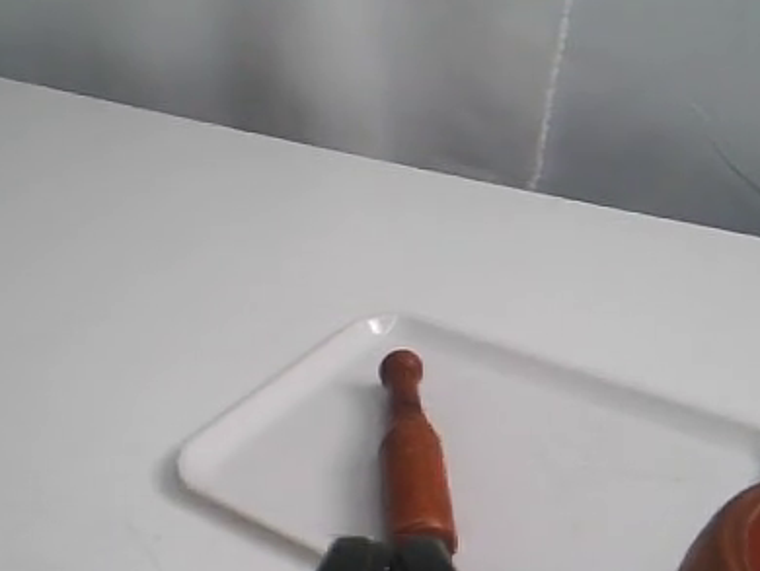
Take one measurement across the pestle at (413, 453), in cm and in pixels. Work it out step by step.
Real span ~ 2.9 cm
Edge pixels: (380, 458), (442, 449)
Apparent span = sqrt((442 - 380)**2 + (458 - 449)**2) = 63 px
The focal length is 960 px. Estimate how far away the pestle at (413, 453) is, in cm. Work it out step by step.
Distance = focal length * real span / apparent span = 960 * 2.9 / 63 = 44.2 cm
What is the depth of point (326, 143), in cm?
95.6
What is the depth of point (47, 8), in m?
1.052
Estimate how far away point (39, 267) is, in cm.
68.9
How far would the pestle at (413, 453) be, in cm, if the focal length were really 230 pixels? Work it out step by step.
Distance = focal length * real span / apparent span = 230 * 2.9 / 63 = 10.6 cm
